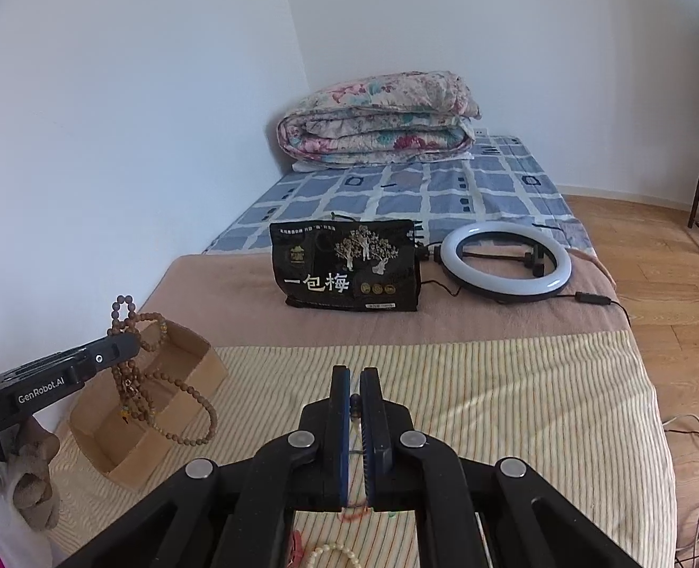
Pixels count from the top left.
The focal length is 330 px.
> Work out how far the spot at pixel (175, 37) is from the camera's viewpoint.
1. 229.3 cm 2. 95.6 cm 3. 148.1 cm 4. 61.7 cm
4. 61.7 cm
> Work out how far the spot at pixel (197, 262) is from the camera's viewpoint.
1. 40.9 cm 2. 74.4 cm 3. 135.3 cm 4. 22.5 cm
2. 74.4 cm
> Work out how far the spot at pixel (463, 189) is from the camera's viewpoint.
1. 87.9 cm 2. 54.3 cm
1. 87.9 cm
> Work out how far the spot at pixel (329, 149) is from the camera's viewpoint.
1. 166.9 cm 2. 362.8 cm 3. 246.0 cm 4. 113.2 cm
4. 113.2 cm
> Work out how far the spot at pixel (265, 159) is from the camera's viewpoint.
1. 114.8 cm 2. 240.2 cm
1. 114.8 cm
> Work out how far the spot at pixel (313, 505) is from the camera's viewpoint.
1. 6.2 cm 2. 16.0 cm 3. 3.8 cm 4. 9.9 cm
1. 6.2 cm
